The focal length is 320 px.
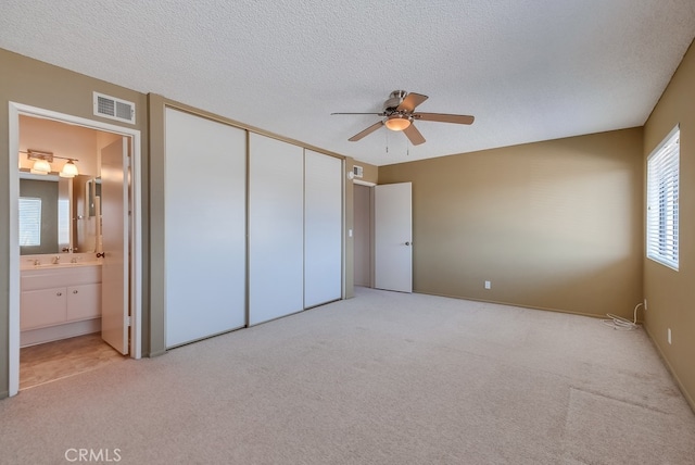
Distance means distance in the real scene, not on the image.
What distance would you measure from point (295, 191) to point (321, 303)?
1837mm

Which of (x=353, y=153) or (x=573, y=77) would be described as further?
(x=353, y=153)

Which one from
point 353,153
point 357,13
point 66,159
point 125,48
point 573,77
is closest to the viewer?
point 357,13

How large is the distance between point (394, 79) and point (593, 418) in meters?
2.87

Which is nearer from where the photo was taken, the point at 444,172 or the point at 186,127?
the point at 186,127

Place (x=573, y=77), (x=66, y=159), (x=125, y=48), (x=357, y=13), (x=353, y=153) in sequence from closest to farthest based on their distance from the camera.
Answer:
(x=357, y=13) → (x=125, y=48) → (x=573, y=77) → (x=66, y=159) → (x=353, y=153)

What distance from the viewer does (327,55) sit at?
238 centimetres

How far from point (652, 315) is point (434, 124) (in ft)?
10.6

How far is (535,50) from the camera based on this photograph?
229cm

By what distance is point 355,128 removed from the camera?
4023mm

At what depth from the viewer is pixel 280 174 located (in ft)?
14.4

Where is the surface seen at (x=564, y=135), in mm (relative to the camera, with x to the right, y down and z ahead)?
(2993, -1343, 4379)

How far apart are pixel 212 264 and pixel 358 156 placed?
10.5ft

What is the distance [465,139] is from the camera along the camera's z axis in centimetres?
457

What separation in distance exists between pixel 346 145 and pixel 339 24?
9.20 ft

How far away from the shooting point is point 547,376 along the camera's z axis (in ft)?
8.71

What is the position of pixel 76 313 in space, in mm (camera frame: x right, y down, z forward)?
(-3078, 919, 3602)

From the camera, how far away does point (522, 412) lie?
7.02 feet

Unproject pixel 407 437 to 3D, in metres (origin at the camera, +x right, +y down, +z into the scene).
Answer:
(0.36, 1.22, 1.89)

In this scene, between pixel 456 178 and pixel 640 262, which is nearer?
pixel 640 262

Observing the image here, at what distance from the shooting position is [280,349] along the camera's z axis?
10.7 feet

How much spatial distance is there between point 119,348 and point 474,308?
180 inches

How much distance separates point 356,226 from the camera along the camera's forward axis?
688 centimetres
